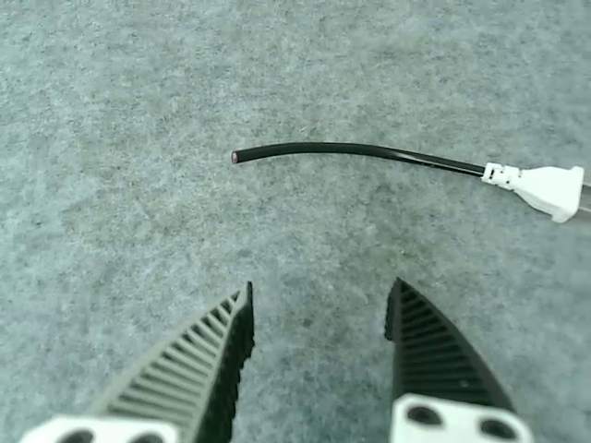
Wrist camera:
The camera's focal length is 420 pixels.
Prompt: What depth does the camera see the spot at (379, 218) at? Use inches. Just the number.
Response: 7.5

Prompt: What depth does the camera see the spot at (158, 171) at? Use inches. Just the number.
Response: 8.2

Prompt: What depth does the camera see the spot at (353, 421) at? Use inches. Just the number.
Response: 6.0

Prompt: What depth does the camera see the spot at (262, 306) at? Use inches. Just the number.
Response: 6.9

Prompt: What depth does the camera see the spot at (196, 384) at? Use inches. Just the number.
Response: 3.5

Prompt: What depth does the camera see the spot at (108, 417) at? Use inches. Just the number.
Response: 3.1

